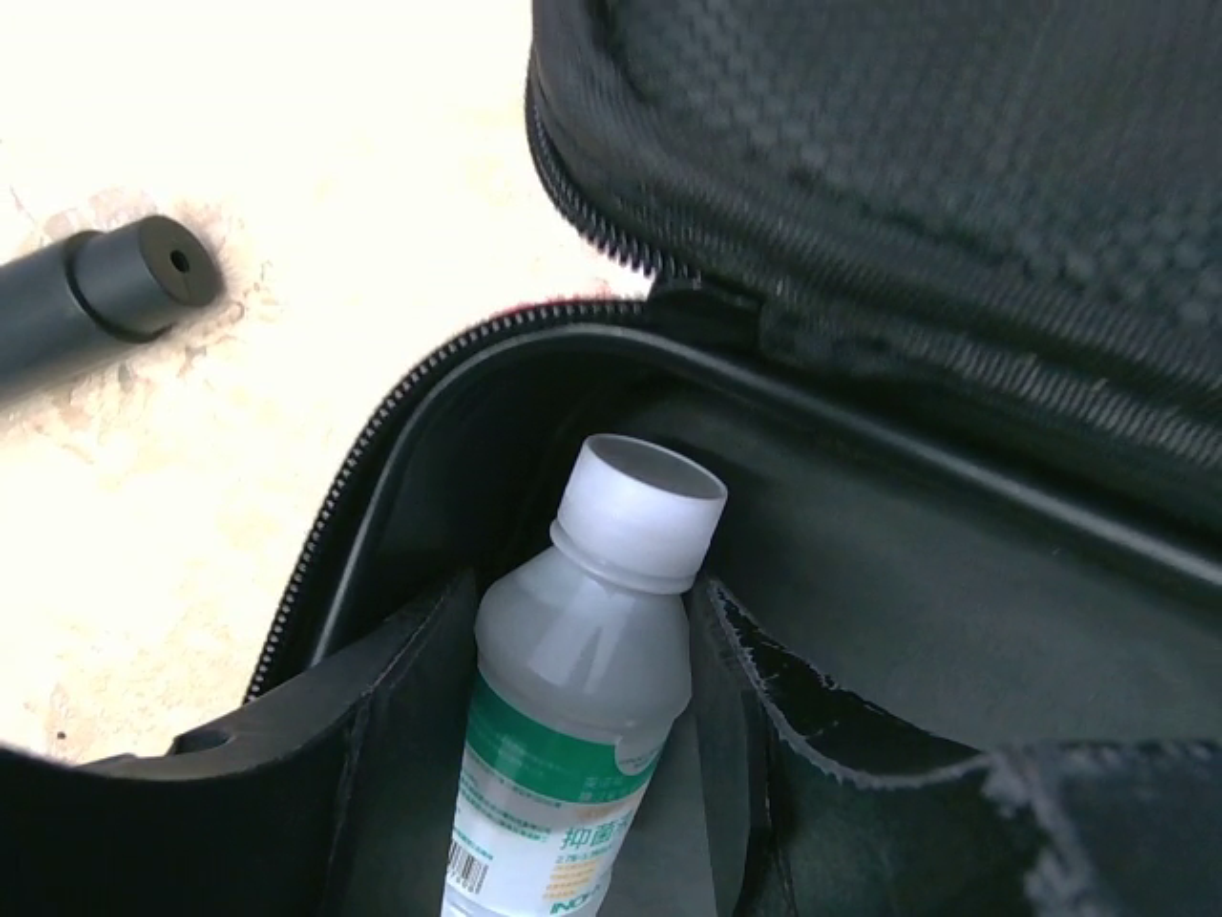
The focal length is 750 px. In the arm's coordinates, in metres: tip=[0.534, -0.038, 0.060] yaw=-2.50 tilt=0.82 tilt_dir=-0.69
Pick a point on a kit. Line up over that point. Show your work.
Kit: pixel (923, 587)
Going straight down, the gripper lands at: (582, 587)
Offset right in the image: about 0.068 m
Offset up in the image: about -0.004 m
Image right, in the arm's axes = (cos(yaw), sin(yaw)) = (cos(-2.50), sin(-2.50)) = (-0.801, -0.598)
Image up, in the arm's axes = (-sin(yaw), cos(yaw)) = (0.598, -0.801)
Move = offset right * image right + offset up * image up = 0.068 * (-0.801, -0.598) + (-0.004) * (0.598, -0.801) = (-0.057, -0.037) m
Target = tip + move = (0.534, -0.038) + (-0.057, -0.037) = (0.477, -0.075) m
Distance to move = sqrt((-0.057)^2 + (-0.037)^2) = 0.068 m
Already lined up (within 0.02 m)? 0.068 >= 0.02, so no
